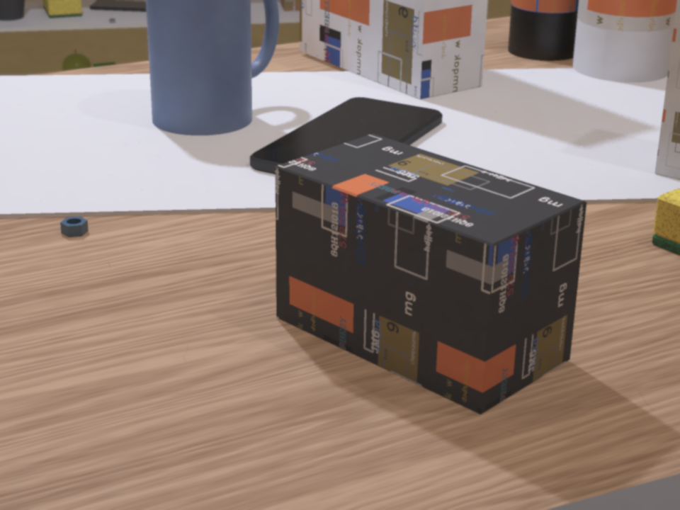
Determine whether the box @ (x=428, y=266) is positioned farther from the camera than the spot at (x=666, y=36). No.
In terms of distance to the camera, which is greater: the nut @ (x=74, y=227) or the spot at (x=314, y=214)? nut @ (x=74, y=227)
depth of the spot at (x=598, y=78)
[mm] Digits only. 954
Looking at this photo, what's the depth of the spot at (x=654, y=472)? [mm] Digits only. 472
